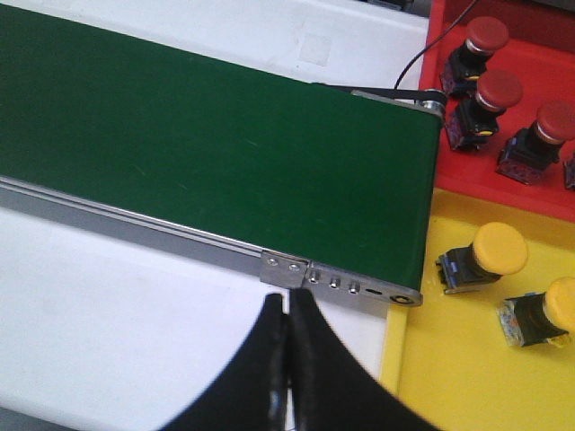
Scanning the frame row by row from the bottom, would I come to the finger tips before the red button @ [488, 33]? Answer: Yes
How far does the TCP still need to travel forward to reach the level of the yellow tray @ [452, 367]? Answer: Around 18.1 cm
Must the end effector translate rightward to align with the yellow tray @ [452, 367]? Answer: Yes
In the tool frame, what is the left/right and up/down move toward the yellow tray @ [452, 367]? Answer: Right: 12.5 cm, then down: 16.7 cm
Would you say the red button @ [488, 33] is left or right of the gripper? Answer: Right
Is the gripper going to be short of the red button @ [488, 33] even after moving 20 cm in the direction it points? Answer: Yes
